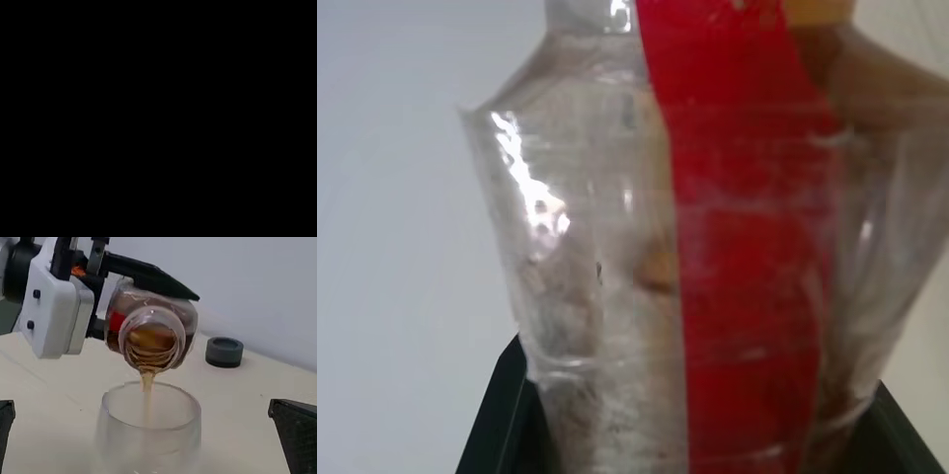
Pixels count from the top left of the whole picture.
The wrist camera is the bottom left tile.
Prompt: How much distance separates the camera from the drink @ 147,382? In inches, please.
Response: 9.8 inches

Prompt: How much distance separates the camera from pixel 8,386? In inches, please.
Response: 21.6 inches

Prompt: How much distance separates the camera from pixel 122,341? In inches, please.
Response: 9.0 inches

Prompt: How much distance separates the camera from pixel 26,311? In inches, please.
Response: 8.9 inches

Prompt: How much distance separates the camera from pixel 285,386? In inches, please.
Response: 24.5 inches

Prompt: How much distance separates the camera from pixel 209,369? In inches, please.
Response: 25.9 inches

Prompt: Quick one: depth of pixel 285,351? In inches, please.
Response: 28.2 inches

